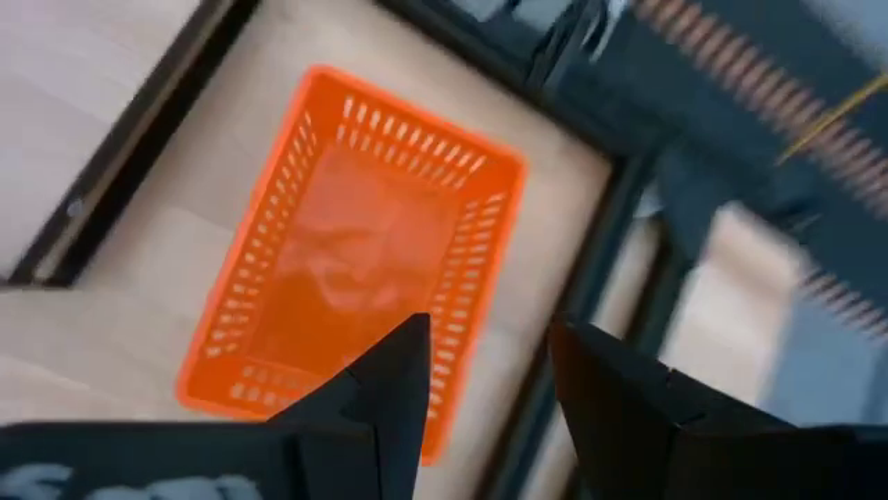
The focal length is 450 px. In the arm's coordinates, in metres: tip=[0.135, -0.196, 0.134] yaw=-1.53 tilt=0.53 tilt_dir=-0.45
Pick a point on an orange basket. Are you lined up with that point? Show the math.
Orange basket: pixel (375, 229)
Going straight down, the gripper lands at: (396, 312)
Offset right in the image ≈ -0.012 m
Offset up in the image ≈ 0.045 m
Image right, in the arm's axes = (cos(yaw), sin(yaw)) = (cos(-1.53), sin(-1.53)) = (0.041, -0.999)
Image up, in the arm's axes = (-sin(yaw), cos(yaw)) = (0.999, 0.041)
Move = offset right × image right + offset up × image up = -0.012 × (0.041, -0.999) + 0.045 × (0.999, 0.041) = (0.044, 0.014) m
Target = tip + move = (0.135, -0.196) + (0.044, 0.014) = (0.179, -0.182) m
Length of the move = √(0.044² + 0.014²) = 0.046 m
Lined up (within 0.02 m)? 0.046 ≥ 0.02, so no
